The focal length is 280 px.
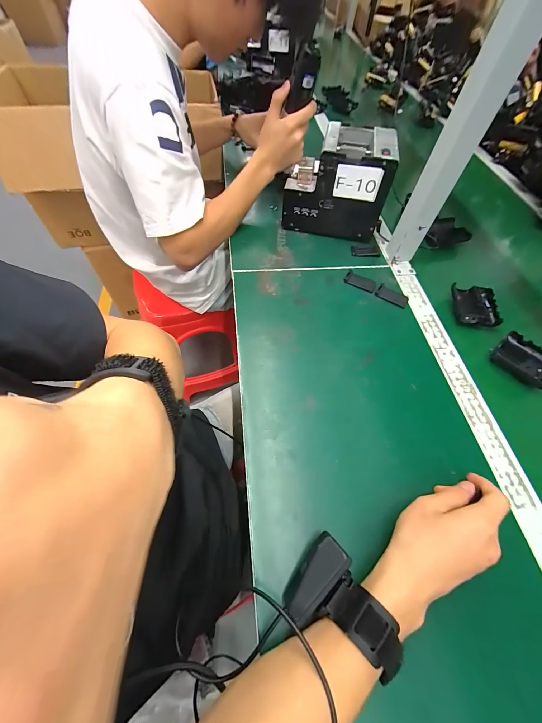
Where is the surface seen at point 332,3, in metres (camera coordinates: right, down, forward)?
(0.359, -2.100, 1.643)

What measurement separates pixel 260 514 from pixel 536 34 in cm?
57.4

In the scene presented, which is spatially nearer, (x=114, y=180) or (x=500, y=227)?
(x=114, y=180)

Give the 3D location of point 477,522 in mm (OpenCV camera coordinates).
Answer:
(187, 145, 253)

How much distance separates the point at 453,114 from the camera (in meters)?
0.361

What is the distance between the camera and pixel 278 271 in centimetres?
50.5

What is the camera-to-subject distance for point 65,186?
0.805 m

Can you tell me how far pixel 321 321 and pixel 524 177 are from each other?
0.751 metres

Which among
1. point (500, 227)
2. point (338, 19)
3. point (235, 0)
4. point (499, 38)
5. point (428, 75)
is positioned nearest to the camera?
point (499, 38)

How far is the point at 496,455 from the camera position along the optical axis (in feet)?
1.158

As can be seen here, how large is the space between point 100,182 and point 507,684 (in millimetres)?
857

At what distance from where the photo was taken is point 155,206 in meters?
0.453

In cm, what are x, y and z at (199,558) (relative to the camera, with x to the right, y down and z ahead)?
(-8.6, 23.7, 33.6)

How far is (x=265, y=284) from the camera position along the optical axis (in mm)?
486

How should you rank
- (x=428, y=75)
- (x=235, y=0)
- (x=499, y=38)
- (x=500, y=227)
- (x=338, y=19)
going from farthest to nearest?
(x=338, y=19)
(x=428, y=75)
(x=500, y=227)
(x=235, y=0)
(x=499, y=38)

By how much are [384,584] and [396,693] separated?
0.124 meters

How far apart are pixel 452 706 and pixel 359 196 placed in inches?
25.33

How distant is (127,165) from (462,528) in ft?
2.034

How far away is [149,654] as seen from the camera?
9.14 inches

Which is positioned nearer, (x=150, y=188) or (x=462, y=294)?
(x=150, y=188)

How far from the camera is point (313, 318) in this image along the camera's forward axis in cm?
46.9

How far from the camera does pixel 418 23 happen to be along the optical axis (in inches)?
42.57

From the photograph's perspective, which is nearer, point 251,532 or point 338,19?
point 251,532
